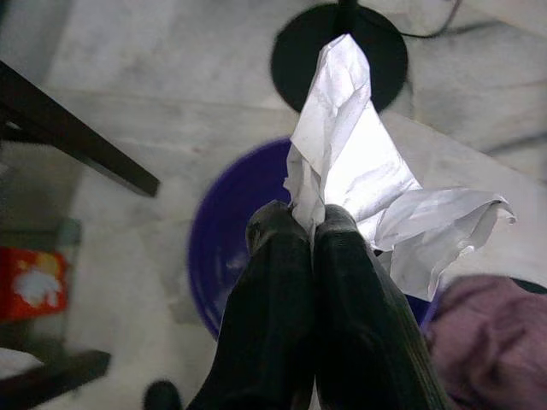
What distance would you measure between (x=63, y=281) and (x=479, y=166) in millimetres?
818

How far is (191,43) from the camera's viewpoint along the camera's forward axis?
2.584 feet

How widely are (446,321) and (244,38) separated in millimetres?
695

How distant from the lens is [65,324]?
25.81 inches

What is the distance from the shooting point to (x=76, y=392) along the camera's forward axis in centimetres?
62.9

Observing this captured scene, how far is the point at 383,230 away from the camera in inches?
4.63

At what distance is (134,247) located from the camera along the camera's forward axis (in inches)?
26.73

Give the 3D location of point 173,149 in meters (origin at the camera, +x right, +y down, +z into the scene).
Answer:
(-0.202, -0.114, 0.721)

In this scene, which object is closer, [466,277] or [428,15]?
[466,277]

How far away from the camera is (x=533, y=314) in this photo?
56.3 cm

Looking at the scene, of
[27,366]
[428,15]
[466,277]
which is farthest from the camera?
[428,15]

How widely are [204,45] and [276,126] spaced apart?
266 mm

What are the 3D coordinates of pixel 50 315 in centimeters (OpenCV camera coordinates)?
(-41.8, 21.2, 66.1)

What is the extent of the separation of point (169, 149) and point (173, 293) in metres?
0.290

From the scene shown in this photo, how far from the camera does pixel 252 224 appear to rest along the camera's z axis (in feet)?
0.276

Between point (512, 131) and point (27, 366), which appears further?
point (512, 131)

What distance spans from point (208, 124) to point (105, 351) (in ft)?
1.571

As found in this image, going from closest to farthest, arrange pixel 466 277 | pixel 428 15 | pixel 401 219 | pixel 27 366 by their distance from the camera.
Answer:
pixel 401 219 → pixel 27 366 → pixel 466 277 → pixel 428 15

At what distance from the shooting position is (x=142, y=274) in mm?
667

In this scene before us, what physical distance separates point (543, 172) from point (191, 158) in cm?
68.4

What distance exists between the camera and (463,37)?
2.391 ft

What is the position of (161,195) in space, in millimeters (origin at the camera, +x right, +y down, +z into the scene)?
(-219, -18, 697)

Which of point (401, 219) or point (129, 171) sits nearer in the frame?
point (401, 219)
